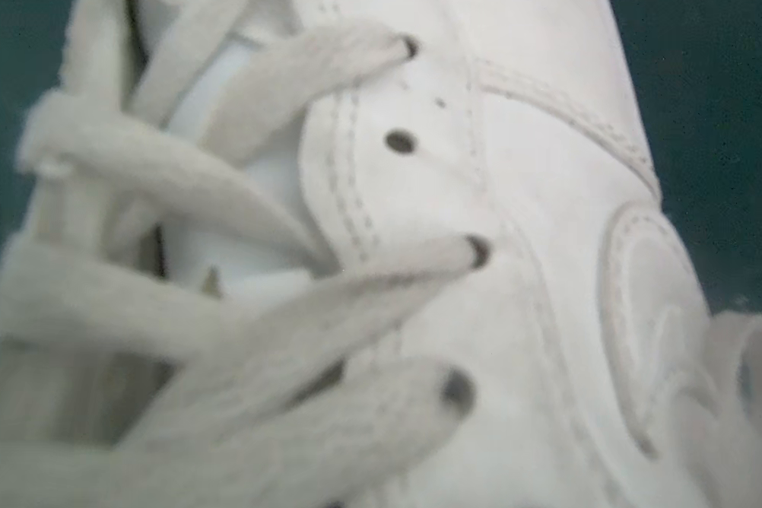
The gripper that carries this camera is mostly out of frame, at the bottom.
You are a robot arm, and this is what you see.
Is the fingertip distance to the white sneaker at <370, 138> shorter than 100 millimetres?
Yes.
